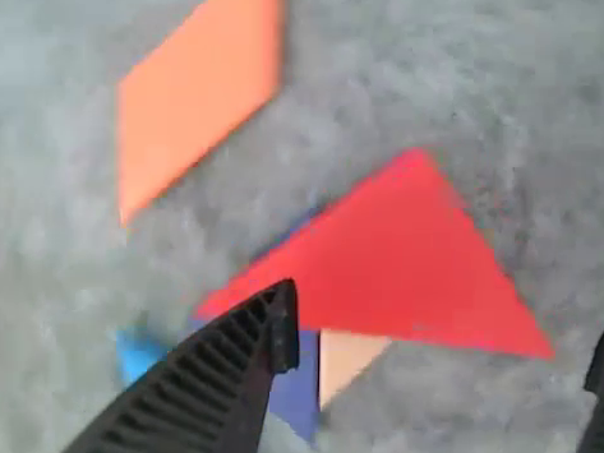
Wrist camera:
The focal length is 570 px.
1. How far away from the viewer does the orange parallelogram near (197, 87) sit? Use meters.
0.138 meters
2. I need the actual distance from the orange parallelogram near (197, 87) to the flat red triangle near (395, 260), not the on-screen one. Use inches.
2.6 inches
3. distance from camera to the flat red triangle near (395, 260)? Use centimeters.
15.0 centimeters
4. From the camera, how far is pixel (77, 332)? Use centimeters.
15.9 centimeters
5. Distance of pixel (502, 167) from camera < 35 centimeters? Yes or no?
Yes
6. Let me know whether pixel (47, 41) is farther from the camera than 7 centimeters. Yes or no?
Yes
